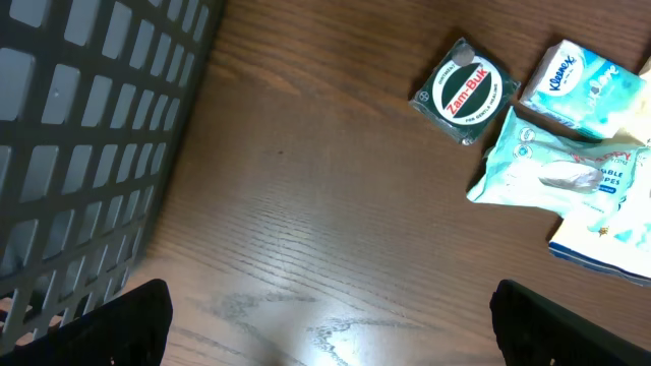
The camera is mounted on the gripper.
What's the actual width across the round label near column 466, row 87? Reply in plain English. A gripper closing on the round label near column 466, row 87 needs an opening of about 0.055 m.
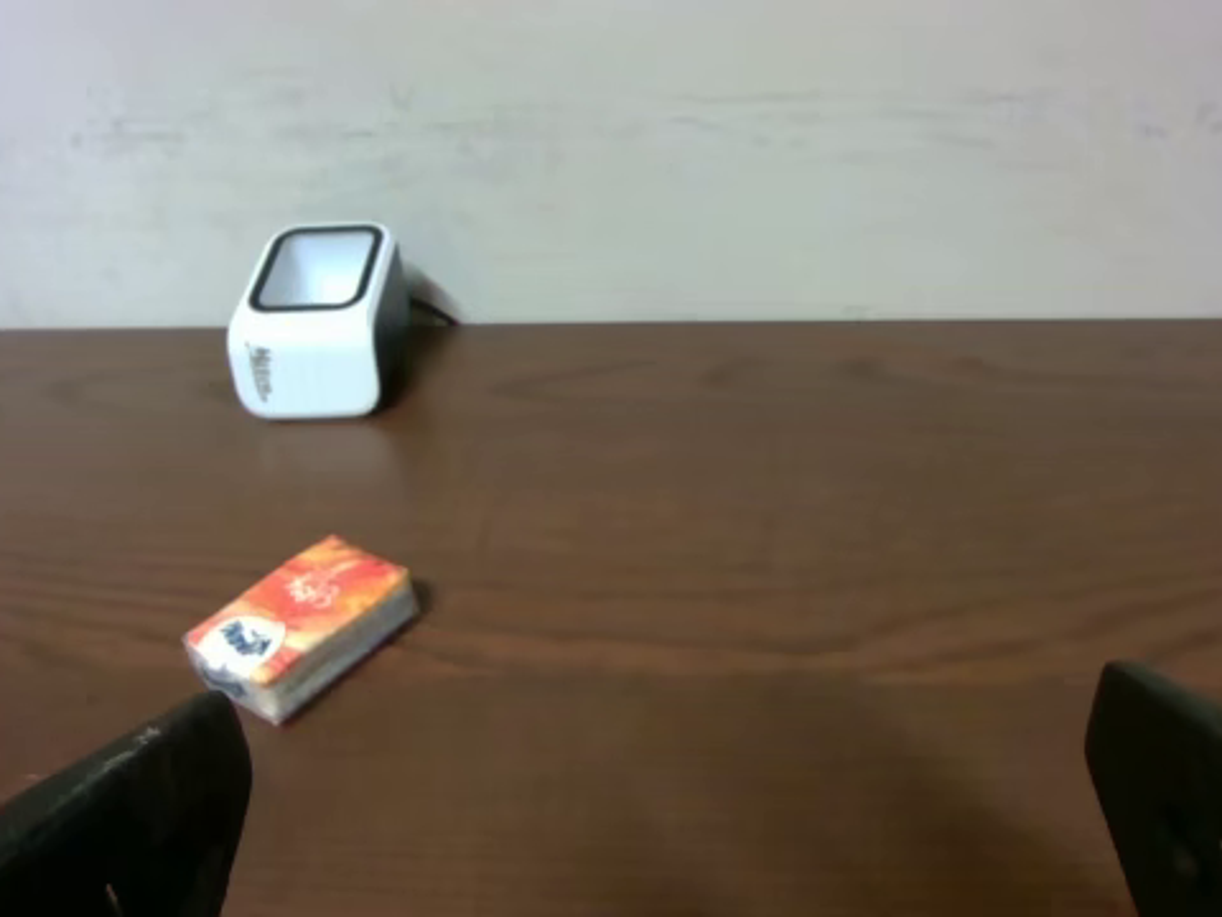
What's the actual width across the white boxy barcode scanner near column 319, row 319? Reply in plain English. A gripper closing on the white boxy barcode scanner near column 319, row 319 needs an opening of about 0.105 m.
